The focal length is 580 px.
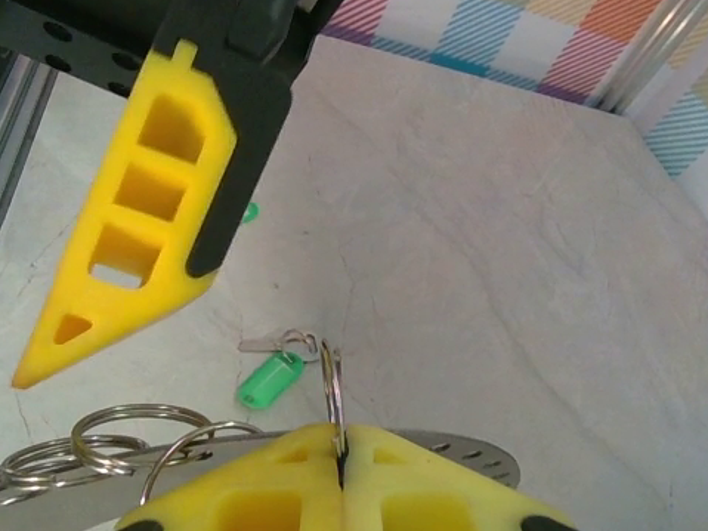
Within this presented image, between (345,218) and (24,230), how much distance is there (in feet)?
0.756

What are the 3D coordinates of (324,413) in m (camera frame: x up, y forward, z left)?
(-0.088, 0.350, 0.018)

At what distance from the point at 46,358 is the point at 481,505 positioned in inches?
2.89

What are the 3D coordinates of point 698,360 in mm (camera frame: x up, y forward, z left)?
(-81, 515, -297)

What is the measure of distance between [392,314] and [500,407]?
0.096 m

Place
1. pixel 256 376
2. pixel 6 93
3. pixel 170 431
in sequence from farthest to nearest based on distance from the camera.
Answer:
pixel 6 93
pixel 256 376
pixel 170 431

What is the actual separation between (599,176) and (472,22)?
0.257m

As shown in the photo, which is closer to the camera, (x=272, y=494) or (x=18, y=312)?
(x=272, y=494)

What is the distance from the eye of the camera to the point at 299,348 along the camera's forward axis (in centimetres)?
37.2

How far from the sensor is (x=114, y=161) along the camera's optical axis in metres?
0.095

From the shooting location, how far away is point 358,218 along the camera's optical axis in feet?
1.555

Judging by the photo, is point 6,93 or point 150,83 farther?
point 6,93

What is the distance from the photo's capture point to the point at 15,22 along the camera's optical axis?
12.4 centimetres

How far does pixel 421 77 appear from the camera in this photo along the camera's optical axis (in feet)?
2.226

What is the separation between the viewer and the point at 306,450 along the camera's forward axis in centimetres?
8.3

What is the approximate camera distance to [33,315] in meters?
0.318

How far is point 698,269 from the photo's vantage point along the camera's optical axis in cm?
61.6

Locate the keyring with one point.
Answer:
(45, 479)
